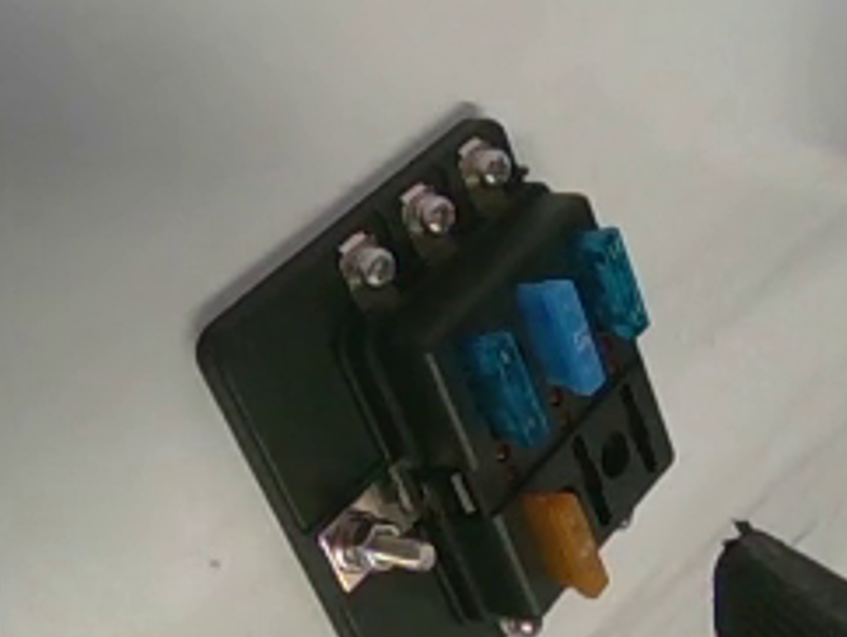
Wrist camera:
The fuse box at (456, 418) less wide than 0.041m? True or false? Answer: False
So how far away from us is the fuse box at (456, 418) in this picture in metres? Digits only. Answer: 0.204
